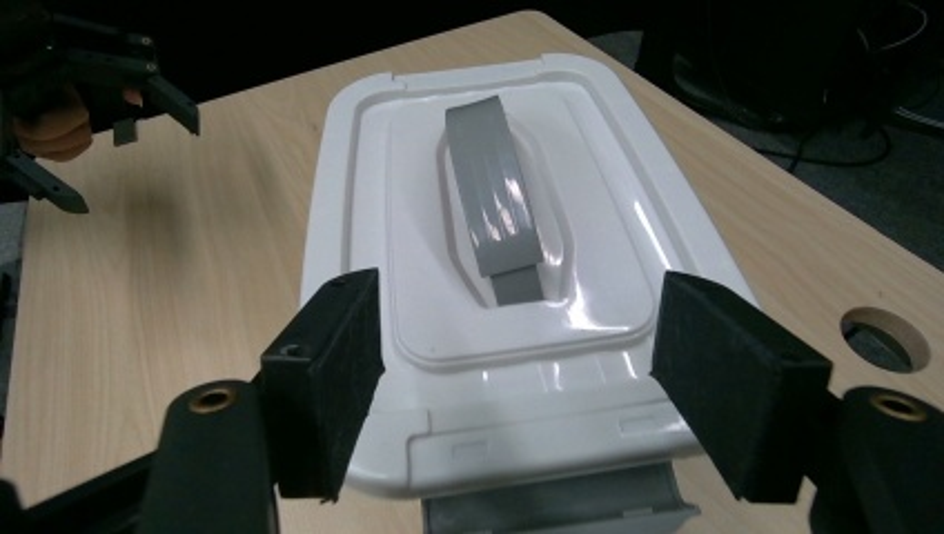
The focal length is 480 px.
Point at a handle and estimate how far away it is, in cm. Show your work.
Pixel: (497, 201)
Endpoints: (463, 211), (525, 195)
Apparent size = sqrt((525 - 463)^2 + (211 - 195)^2) = 64 px
True size ≈ 2.4 cm
Distance from the camera = focal length * true size / apparent size = 480 * 2.4 / 64 = 18.0 cm
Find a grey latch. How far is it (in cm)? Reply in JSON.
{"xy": [562, 512], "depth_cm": 15.8}
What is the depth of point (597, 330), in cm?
17.1
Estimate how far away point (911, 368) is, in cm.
31.2
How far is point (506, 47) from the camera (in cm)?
58.4
